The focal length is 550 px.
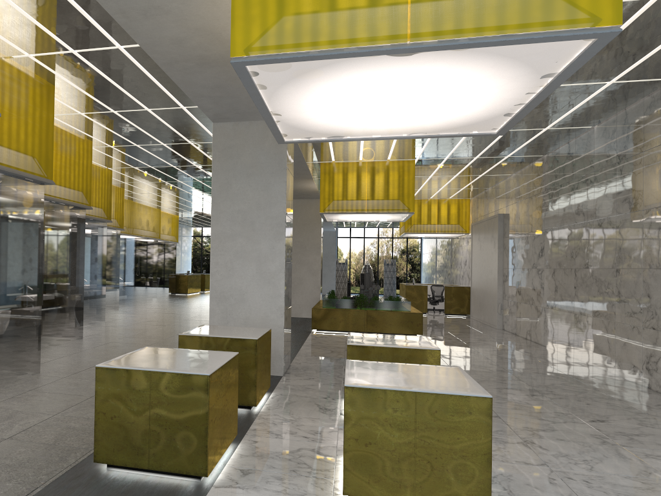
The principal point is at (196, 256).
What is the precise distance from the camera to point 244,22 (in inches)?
197

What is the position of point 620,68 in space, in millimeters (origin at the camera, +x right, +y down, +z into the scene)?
(7491, -3312, 9731)

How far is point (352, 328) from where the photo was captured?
62.3 feet

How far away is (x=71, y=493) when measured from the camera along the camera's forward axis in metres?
5.42

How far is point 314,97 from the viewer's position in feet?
20.0

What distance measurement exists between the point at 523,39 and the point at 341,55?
1414 millimetres

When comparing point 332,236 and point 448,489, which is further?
point 332,236

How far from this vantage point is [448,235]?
2946 centimetres

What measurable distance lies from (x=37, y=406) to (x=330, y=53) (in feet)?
22.0

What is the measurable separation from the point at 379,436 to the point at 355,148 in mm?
12930

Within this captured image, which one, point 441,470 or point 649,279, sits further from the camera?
point 649,279

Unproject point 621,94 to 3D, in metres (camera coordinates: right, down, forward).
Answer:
(8.60, -3.27, 11.13)

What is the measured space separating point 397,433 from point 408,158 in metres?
14.6

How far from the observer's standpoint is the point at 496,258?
22.1m

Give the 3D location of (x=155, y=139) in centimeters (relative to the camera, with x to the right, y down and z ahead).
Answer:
(-118, -343, 1614)

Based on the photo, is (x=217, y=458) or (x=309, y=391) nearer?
(x=217, y=458)

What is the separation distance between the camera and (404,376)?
5.73 metres

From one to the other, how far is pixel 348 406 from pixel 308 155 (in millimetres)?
12927

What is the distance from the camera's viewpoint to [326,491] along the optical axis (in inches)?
220

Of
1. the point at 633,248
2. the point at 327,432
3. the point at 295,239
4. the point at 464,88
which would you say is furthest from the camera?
the point at 295,239

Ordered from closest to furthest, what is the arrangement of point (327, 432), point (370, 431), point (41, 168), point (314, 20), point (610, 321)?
point (314, 20) < point (370, 431) < point (327, 432) < point (41, 168) < point (610, 321)

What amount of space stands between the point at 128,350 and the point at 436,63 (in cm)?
1102

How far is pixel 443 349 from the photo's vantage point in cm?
1578
